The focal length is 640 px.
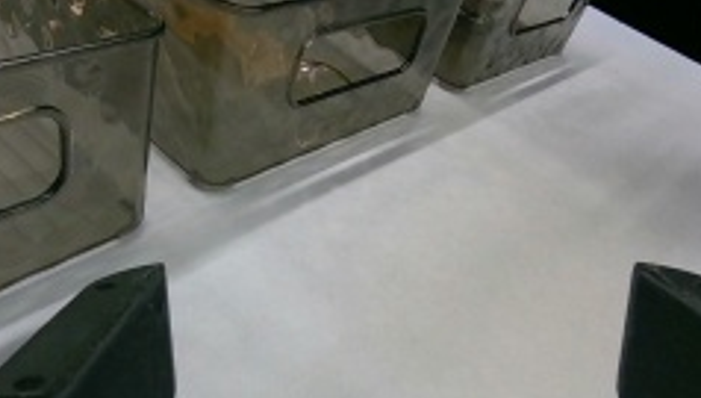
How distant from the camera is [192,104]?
23.6cm

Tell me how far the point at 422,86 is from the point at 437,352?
6.37 inches

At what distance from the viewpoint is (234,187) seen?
0.261 metres

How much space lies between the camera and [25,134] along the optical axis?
0.166 metres

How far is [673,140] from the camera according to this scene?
0.416 m

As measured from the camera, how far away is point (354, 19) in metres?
0.254

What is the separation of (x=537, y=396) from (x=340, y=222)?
0.101 m

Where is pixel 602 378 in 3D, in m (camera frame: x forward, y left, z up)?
(0.231, -0.093, -0.066)

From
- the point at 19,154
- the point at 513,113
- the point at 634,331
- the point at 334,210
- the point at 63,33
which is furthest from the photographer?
the point at 513,113

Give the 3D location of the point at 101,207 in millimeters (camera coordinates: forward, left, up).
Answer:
(205, 80, -3)

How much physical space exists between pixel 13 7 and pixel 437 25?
178 mm

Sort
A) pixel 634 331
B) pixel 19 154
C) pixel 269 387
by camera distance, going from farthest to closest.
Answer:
1. pixel 269 387
2. pixel 19 154
3. pixel 634 331

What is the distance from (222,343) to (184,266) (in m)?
0.035

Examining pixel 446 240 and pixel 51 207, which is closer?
pixel 51 207

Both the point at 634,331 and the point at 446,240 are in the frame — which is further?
the point at 446,240

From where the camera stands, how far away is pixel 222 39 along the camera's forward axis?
0.700 ft

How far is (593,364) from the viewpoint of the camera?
23.6 centimetres

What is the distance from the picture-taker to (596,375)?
0.231 m

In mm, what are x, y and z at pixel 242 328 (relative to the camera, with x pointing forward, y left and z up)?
(206, 35, -42)

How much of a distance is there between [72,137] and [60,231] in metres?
0.034

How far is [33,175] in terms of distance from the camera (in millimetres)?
176

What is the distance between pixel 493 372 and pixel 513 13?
22.7 centimetres

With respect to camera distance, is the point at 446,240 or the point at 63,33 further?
the point at 446,240
